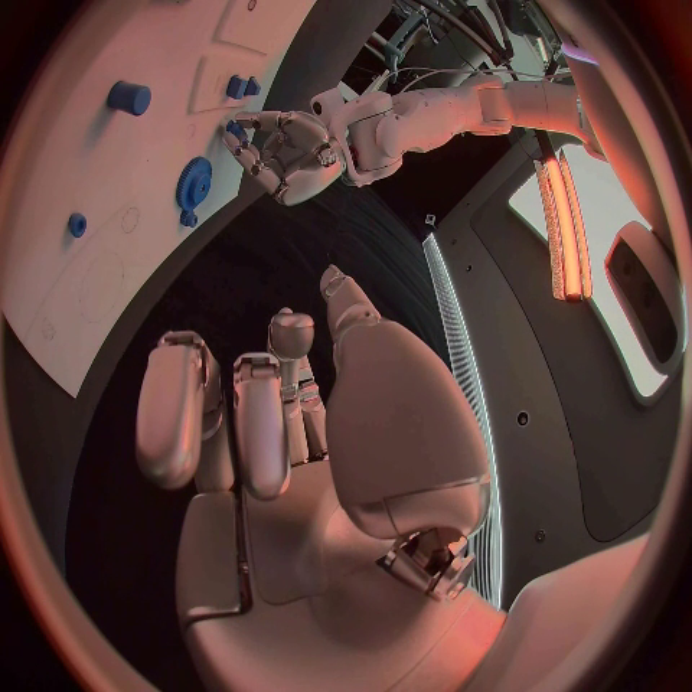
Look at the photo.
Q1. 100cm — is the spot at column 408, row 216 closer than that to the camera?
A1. No.

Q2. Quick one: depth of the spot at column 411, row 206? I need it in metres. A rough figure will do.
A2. 2.60m or so.

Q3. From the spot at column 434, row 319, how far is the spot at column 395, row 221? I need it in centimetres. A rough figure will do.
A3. Roughly 132cm.

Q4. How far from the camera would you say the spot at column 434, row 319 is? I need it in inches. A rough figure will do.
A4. 75in.

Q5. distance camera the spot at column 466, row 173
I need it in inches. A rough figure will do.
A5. Somewhere near 83in.

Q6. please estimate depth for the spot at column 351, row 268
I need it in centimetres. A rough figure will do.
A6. 128cm, roughly.

